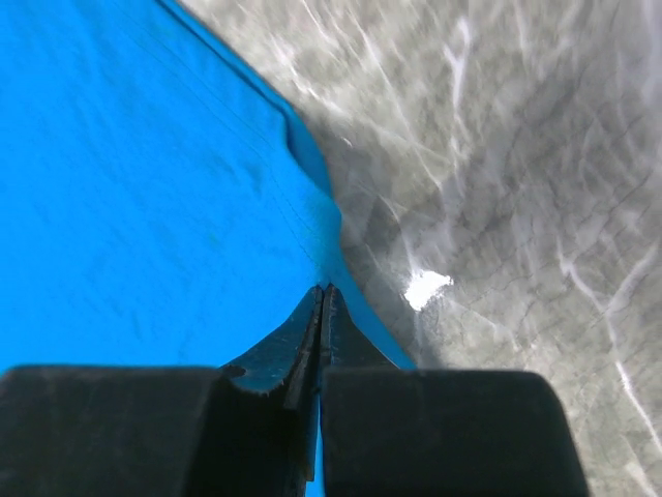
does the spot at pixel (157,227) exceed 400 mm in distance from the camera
No.
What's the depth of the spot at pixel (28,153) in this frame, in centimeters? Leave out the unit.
20.8
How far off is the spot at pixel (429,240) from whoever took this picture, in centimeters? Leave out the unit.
15.9
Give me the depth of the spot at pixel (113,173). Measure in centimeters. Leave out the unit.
19.4
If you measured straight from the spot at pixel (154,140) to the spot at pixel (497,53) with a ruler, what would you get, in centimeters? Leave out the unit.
14.3
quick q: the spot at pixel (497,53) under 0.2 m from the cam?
Yes.
